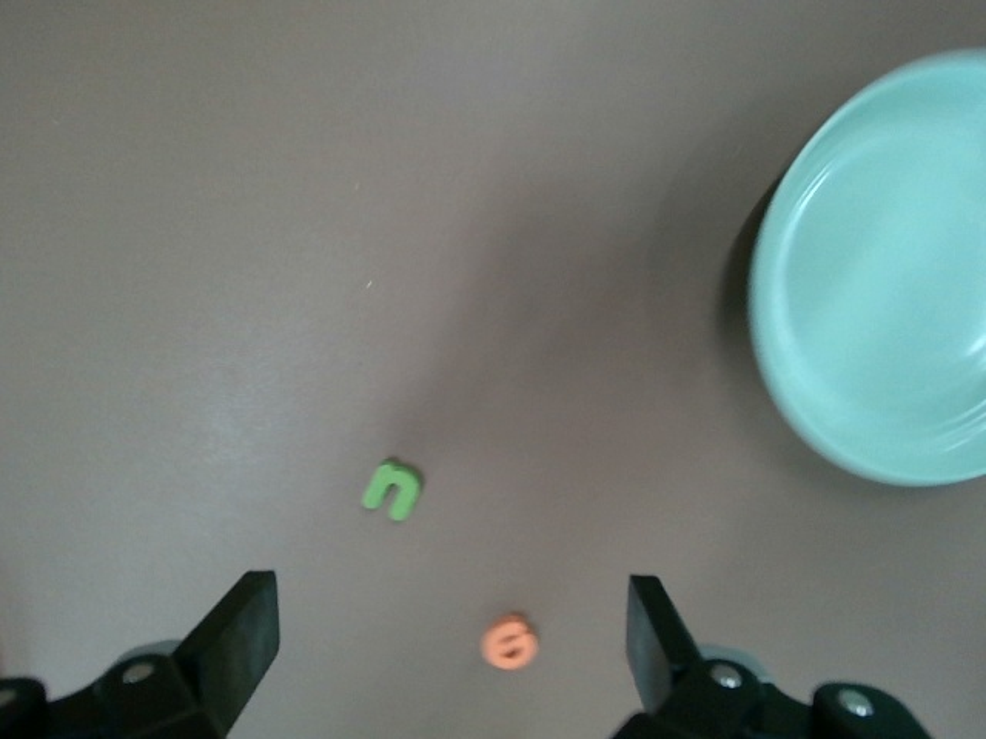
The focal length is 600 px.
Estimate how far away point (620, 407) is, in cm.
30.0
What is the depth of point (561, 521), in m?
0.307
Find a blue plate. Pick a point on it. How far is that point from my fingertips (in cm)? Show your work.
Where the fingertips would meet: pixel (457, 588), depth: about 16.4 cm
Blue plate: pixel (868, 280), depth: about 29.4 cm
Forward = object depth - fingertip depth = 29.4 - 16.4 = 13.0 cm
Right of the fingertips: about 19.5 cm
Down from the fingertips: about -10.5 cm
Total distance = sqrt(forward^2 + right^2 + down^2) = sqrt(13.0^2 + 19.5^2 + (-10.5)^2) = 25.7 cm
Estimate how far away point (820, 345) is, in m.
0.296
